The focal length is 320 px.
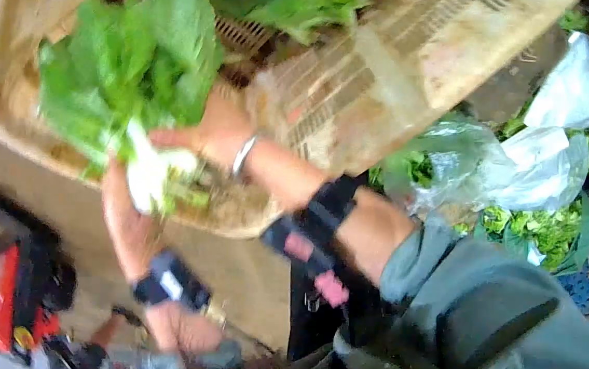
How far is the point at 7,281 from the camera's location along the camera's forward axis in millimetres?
800

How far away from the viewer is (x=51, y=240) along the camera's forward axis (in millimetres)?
987

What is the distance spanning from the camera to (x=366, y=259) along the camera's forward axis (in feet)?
0.944

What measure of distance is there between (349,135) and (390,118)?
0.063 meters

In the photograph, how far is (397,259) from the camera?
26.3 centimetres

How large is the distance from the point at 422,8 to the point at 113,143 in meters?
0.446

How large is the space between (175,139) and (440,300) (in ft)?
0.863

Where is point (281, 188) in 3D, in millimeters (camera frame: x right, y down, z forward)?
(-11, 4, 285)

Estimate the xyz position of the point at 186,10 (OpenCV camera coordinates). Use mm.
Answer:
(-107, -174, 272)

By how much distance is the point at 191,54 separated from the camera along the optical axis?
0.934 feet

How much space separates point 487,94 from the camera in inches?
26.89

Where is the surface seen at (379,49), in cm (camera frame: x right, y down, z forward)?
(13.1, -20.4, 44.5)

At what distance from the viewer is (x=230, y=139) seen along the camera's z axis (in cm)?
28.5

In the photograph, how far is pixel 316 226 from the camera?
0.934 ft

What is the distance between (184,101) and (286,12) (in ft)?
0.911

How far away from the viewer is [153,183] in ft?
0.909

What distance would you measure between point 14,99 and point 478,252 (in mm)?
539
